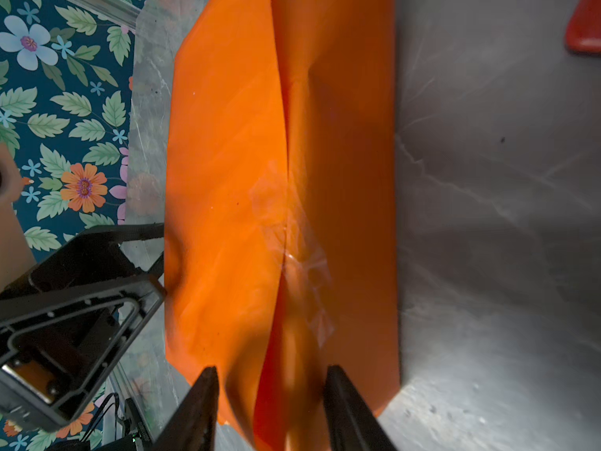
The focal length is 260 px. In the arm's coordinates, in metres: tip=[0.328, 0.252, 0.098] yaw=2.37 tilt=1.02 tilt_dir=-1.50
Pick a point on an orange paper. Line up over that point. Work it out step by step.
Orange paper: at (282, 245)
Where the gripper would land: (267, 378)
Gap right in the picture ≈ 0.010 m
Gap up in the picture ≈ 0.044 m
Picture right, in the arm's axes = (cos(yaw), sin(yaw)) = (cos(2.37), sin(2.37)) = (-0.717, 0.697)
Picture up, in the arm's axes = (-sin(yaw), cos(yaw)) = (-0.697, -0.717)
Move = gap right * picture right + gap up * picture up = 0.010 * (-0.717, 0.697) + 0.044 * (-0.697, -0.717) = (-0.038, -0.025) m
Goal = tip + move = (0.328, 0.252) + (-0.038, -0.025) = (0.290, 0.227) m
Length of the move = sqrt((-0.038)^2 + (-0.025)^2) = 0.045 m
Lined up to begin with (within 0.02 m)? 0.045 >= 0.02, so no
